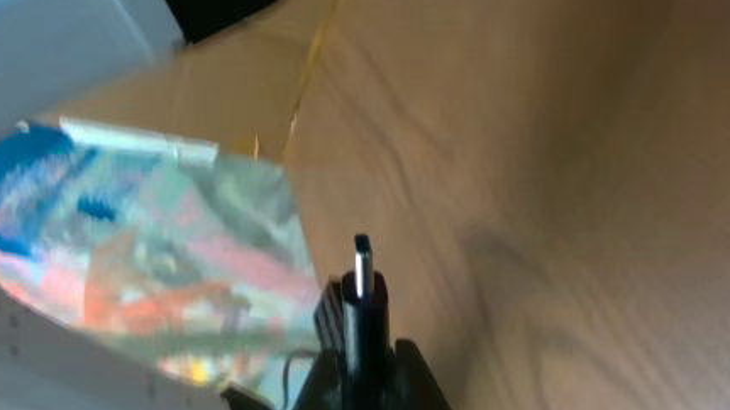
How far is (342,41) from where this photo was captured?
71.7 centimetres

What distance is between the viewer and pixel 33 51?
0.213m

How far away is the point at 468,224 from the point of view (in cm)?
42.1

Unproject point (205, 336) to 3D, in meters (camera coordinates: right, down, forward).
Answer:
(-0.333, 0.273, 1.148)

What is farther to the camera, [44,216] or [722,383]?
[44,216]

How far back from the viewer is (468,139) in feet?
1.428

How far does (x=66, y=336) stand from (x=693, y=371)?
32.8 centimetres

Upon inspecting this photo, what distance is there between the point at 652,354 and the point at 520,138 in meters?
0.164

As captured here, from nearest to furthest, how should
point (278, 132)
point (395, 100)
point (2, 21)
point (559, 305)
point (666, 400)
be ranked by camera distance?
point (2, 21), point (666, 400), point (559, 305), point (395, 100), point (278, 132)

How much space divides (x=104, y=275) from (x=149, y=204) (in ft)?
0.592

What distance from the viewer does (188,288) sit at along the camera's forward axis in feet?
3.491

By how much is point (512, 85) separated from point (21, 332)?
0.346 metres

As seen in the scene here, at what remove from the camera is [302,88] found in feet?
2.798

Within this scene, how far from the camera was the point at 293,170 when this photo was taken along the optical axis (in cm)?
83.7

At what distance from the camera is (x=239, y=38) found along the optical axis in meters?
0.781

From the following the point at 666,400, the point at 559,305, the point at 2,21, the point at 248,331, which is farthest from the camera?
the point at 248,331

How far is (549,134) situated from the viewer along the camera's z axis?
1.158 feet

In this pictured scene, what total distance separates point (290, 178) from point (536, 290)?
1.830 feet

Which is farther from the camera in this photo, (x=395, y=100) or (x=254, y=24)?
(x=254, y=24)

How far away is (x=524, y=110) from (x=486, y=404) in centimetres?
20.0

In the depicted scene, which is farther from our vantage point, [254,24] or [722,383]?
[254,24]

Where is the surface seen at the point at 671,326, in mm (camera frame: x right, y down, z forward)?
(145, 57, 264)

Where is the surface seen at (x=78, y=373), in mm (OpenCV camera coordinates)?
(-162, 95, 308)
